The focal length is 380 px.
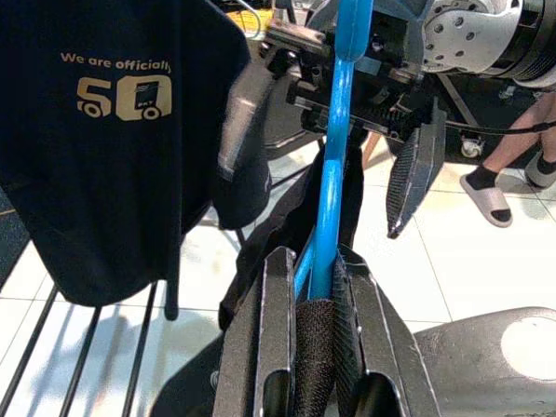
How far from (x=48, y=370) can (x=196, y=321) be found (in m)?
0.35

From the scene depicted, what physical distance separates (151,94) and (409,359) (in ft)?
1.50

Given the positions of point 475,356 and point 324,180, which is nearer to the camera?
point 324,180

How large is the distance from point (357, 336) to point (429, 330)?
30.8 cm

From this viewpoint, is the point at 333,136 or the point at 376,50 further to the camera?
the point at 376,50

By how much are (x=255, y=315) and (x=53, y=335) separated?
1037mm

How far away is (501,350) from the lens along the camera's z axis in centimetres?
27.4

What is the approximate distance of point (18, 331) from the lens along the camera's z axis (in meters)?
0.89

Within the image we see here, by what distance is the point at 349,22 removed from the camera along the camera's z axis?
0.11m

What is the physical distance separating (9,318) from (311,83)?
1037mm

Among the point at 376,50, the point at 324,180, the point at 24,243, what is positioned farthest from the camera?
the point at 24,243

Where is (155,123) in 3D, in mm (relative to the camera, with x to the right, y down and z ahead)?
(-156, -109, 480)

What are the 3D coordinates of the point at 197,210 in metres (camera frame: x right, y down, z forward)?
(-0.130, 0.004, 0.612)

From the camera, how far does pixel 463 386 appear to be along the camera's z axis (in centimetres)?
28.6

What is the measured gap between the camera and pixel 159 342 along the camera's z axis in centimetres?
93.5

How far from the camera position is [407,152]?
6.70 inches

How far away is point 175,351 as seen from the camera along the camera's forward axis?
924 mm

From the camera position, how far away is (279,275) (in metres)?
0.08

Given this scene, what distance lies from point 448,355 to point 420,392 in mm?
280

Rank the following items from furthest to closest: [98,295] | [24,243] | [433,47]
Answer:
[24,243]
[98,295]
[433,47]

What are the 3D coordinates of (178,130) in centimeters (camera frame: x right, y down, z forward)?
(-13.0, -10.1, 48.9)

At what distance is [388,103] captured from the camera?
0.18 m

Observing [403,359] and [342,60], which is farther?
[342,60]
